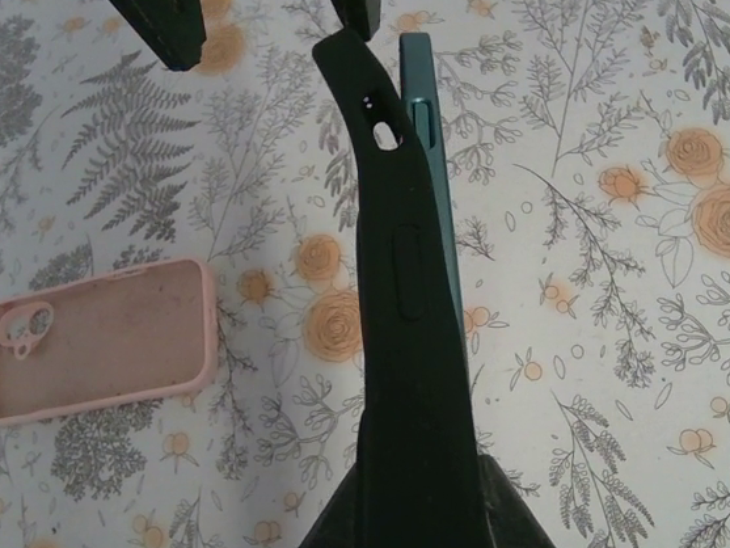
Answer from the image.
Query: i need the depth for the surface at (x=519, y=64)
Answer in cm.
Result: About 31.9 cm.
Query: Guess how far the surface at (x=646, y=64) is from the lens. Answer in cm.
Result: About 29.6 cm.
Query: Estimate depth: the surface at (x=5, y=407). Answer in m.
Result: 0.344 m, roughly.
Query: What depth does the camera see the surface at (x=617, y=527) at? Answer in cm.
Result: It's about 23.2 cm away.
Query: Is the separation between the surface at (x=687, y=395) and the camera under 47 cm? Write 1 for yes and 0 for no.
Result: 1
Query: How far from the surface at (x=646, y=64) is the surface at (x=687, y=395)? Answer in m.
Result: approx 0.177 m
